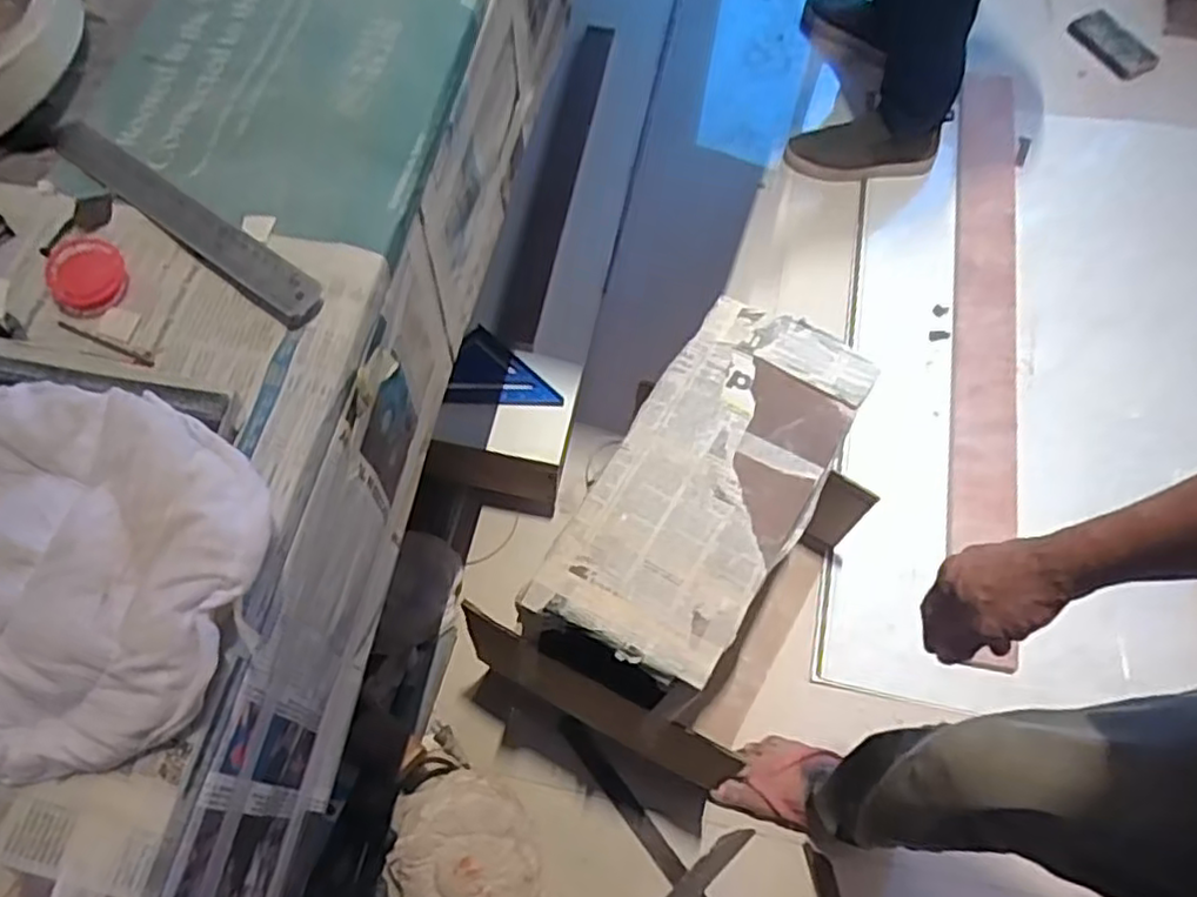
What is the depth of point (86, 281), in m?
0.439
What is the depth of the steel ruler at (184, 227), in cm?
46.2
